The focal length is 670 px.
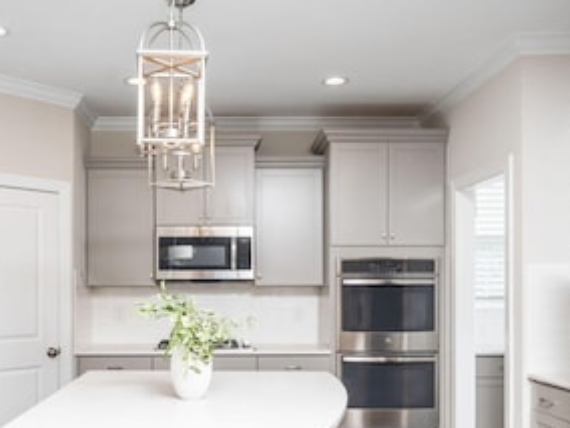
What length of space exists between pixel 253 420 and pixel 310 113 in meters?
3.50

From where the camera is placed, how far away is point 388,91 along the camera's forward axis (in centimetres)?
478

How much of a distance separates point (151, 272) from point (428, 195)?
2073 mm

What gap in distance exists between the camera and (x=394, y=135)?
493 centimetres

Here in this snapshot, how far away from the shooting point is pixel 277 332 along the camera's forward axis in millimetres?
5221

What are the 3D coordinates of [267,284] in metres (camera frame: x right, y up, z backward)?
(-0.14, -0.54, -4.97)

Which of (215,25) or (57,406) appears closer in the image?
(57,406)

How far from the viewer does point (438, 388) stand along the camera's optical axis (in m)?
4.71

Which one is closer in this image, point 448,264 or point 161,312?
point 161,312

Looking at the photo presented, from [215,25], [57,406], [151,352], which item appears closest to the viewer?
[57,406]

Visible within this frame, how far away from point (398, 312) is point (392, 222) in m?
0.64

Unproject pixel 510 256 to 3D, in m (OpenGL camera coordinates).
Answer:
(1.24, -0.25, -3.87)

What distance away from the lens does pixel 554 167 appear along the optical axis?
376 centimetres

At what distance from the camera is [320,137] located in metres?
5.07

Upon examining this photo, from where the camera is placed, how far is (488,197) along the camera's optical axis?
5.51m

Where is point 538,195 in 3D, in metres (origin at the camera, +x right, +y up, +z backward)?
(1.33, 0.07, -3.73)

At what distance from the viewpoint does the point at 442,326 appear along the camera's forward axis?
4.75m

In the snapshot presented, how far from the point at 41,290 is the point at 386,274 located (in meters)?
2.39

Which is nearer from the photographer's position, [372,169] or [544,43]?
[544,43]

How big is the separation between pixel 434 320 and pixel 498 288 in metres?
0.95

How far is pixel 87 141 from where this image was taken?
5114 millimetres

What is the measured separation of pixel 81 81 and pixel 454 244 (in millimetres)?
2728

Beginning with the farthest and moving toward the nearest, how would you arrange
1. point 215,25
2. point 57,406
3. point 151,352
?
1. point 151,352
2. point 215,25
3. point 57,406
